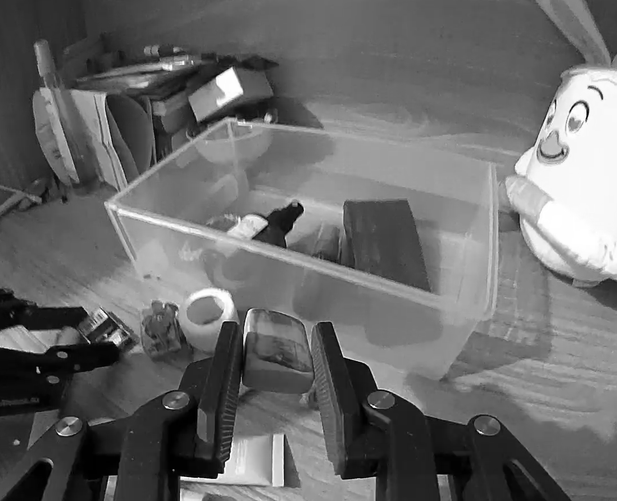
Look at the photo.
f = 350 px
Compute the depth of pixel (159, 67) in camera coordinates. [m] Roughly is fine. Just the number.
0.32
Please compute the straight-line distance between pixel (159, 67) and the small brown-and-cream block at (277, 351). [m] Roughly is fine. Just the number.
0.34
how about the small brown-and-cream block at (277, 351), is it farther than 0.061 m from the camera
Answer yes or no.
Yes
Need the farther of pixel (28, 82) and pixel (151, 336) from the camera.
pixel (28, 82)
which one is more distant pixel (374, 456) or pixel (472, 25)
pixel (472, 25)
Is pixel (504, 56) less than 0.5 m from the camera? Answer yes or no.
Yes
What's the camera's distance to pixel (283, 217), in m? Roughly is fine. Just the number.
0.28
